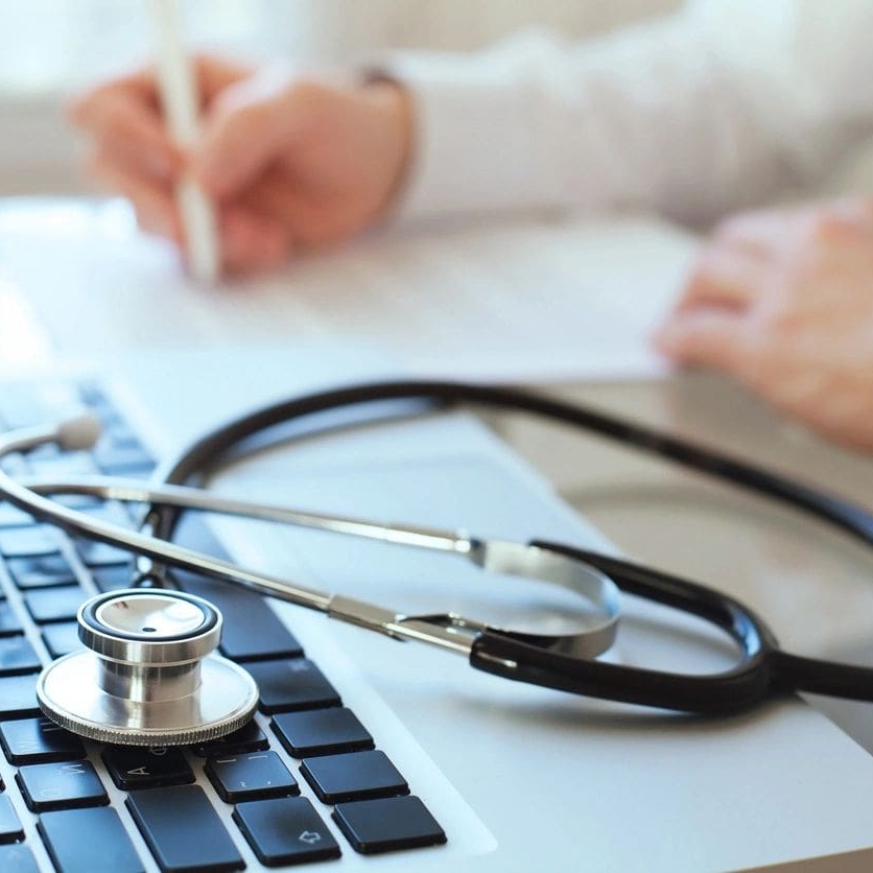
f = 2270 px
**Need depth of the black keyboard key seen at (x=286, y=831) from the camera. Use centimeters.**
Approx. 39.9 centimeters

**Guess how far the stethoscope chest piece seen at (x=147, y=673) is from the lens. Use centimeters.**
Approx. 42.3 centimeters

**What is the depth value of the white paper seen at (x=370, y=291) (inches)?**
Approx. 32.2 inches

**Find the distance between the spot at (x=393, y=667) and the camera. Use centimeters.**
Approx. 46.2 centimeters

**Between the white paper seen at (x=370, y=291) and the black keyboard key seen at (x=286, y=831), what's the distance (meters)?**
Approx. 0.437 meters

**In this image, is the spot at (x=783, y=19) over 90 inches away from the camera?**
No

